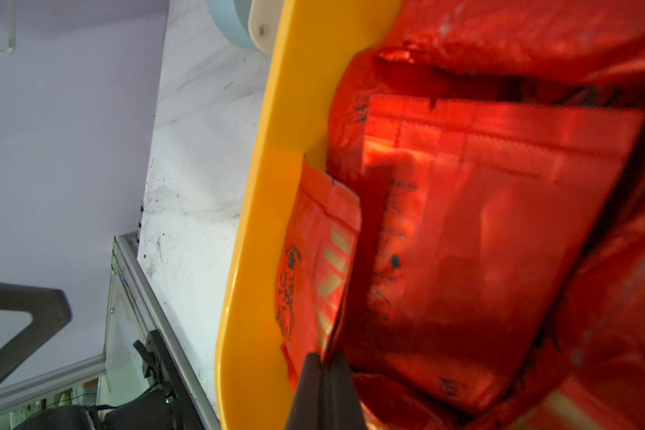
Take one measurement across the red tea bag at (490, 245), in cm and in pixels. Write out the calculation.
Physical size ≈ 8.3 cm
Opposite edges: (472, 413), (507, 103)
Size in the image = √((507 − 472)² + (413 − 103)²) = 312 px
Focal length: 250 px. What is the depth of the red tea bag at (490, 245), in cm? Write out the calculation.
Distance from the camera = focal length × physical size ÷ size in the image = 250 × 8.3 ÷ 312 = 6.7 cm
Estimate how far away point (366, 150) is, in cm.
7.6
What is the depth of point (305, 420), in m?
0.06
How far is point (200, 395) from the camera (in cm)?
28.0
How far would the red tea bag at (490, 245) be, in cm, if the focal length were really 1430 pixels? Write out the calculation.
Distance from the camera = focal length × physical size ÷ size in the image = 1430 × 8.3 ÷ 312 = 38.0 cm
